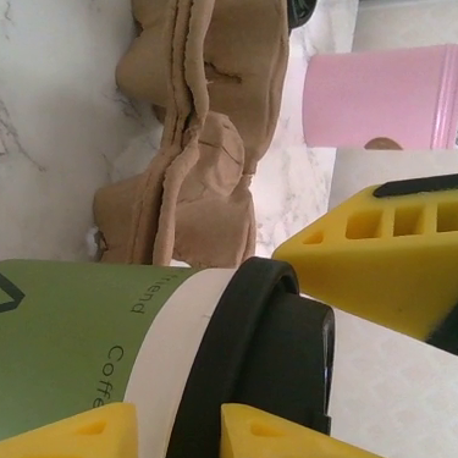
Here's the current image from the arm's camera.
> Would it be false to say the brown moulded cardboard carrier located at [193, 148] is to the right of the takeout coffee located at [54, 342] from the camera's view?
No.
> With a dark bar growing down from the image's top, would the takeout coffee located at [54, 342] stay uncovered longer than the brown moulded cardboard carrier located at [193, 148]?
Yes.
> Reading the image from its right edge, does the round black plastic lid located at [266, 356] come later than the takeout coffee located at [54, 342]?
No.
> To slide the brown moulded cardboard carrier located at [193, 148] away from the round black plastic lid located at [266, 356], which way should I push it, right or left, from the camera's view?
Left.
